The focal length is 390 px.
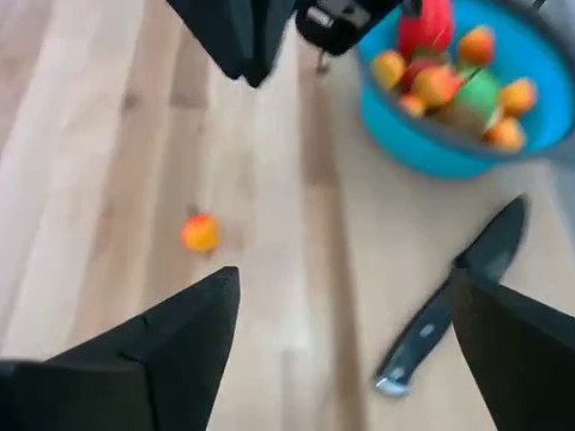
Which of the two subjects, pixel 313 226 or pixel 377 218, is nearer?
pixel 377 218

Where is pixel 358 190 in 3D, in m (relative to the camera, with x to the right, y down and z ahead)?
(0.059, -0.020, 0.321)

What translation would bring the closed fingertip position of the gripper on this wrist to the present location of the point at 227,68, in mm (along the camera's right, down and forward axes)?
(-37, -70, 27)

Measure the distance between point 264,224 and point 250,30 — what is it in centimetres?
22.7

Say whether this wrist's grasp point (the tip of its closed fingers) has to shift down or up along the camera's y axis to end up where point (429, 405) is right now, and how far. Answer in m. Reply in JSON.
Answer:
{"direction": "down", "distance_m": 0.106}

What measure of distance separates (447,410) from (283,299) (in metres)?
0.14

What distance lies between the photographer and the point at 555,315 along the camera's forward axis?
2.88 inches

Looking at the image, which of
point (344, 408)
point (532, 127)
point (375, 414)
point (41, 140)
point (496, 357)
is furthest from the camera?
point (41, 140)

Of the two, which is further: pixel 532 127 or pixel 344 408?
pixel 532 127

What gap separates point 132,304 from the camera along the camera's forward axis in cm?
30.5

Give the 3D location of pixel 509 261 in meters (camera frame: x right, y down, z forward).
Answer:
(0.170, 0.035, 0.289)

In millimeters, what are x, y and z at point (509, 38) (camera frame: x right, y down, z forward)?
(201, -160, 342)

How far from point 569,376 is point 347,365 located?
10.16 inches

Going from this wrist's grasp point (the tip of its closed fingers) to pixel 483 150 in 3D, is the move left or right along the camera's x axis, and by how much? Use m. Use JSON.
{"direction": "right", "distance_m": 0.111}

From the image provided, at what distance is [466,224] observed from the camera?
1.027 feet

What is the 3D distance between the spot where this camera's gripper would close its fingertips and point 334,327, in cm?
21.9

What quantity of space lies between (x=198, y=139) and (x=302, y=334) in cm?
20.6

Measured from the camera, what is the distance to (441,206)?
0.32 m

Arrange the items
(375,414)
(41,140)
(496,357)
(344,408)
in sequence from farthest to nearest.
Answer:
1. (41,140)
2. (344,408)
3. (375,414)
4. (496,357)

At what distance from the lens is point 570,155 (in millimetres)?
256

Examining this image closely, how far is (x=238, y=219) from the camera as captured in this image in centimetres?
34.7

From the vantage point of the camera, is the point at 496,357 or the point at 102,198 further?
the point at 102,198

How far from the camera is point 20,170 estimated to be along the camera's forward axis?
34.5 cm

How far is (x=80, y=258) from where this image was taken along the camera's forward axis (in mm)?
317

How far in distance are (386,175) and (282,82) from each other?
0.572 feet

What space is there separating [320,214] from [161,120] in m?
0.18

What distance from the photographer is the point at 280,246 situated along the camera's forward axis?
34.1 centimetres
